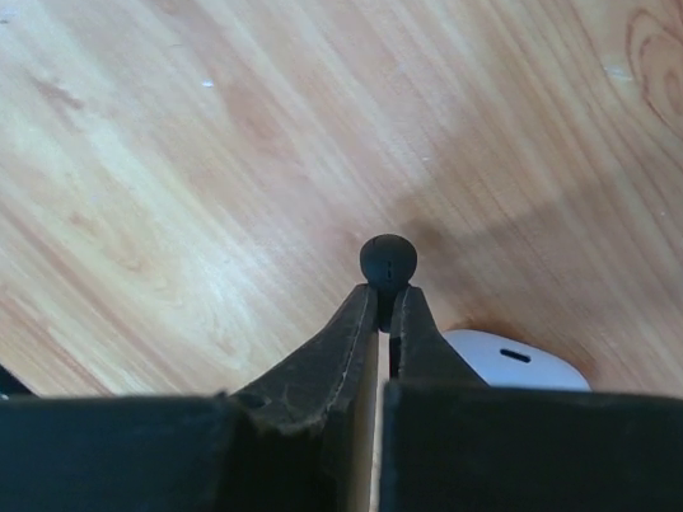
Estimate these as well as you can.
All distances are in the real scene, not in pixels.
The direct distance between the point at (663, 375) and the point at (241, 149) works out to 14.1 cm.
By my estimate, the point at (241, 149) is 16.8 cm from the camera.
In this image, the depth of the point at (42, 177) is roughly 21.7 cm.
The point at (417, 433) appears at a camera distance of 3.2 cm.
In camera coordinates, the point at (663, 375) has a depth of 15.0 cm.
